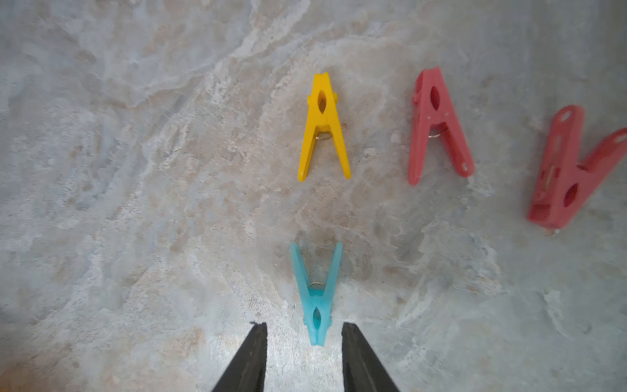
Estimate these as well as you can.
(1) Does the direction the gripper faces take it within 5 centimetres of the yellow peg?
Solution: no
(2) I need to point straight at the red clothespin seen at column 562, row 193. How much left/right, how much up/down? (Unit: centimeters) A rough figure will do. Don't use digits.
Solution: right: thirteen centimetres / up: five centimetres
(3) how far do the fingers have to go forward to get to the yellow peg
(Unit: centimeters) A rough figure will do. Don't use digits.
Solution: seven centimetres
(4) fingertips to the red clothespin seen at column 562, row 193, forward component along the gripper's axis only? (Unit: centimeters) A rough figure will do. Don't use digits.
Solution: four centimetres
